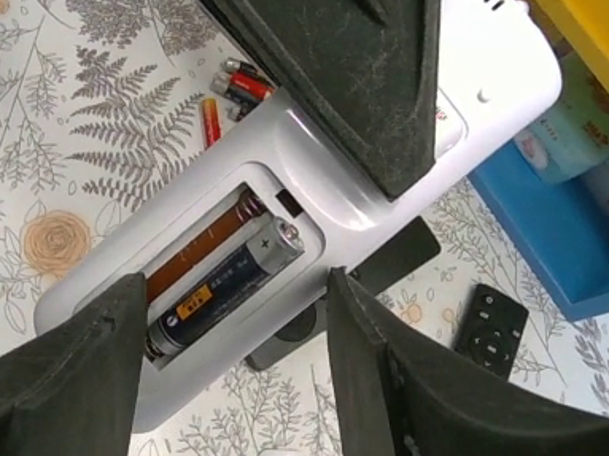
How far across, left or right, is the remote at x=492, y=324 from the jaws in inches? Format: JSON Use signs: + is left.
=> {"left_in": -6.3}
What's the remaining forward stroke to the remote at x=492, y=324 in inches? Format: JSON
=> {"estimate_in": 4.6}
